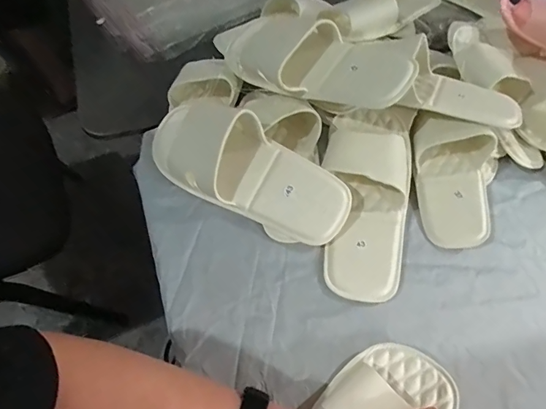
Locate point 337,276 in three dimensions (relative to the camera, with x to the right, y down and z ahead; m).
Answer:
(0.075, 0.083, 0.445)

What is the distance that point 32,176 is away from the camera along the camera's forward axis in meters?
1.127

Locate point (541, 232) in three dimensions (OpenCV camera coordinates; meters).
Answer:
(0.347, 0.037, 0.494)

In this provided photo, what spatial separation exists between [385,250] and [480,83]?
290 mm

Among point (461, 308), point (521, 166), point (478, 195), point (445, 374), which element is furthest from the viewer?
point (521, 166)

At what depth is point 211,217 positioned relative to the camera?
483 millimetres

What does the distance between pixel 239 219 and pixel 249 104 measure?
183 millimetres

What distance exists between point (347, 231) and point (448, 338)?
0.161 metres

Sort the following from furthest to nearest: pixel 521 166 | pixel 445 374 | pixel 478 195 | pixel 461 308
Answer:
pixel 521 166, pixel 478 195, pixel 461 308, pixel 445 374

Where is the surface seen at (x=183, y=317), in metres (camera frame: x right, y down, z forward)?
(-0.098, 0.124, 0.425)

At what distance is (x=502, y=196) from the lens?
0.518 m

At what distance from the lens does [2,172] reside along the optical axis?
104.4 centimetres

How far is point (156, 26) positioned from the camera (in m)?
0.654

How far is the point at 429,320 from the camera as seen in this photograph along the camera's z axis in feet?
1.388

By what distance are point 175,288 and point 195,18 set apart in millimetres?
470

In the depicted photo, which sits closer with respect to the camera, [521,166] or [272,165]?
[272,165]

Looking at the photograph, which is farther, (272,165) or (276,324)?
(272,165)

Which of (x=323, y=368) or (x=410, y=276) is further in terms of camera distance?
(x=410, y=276)

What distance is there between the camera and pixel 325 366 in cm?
39.6

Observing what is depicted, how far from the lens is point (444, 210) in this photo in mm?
493

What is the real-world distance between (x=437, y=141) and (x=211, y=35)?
432 millimetres

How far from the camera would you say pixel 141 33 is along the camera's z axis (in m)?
0.655

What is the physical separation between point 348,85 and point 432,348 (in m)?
0.349
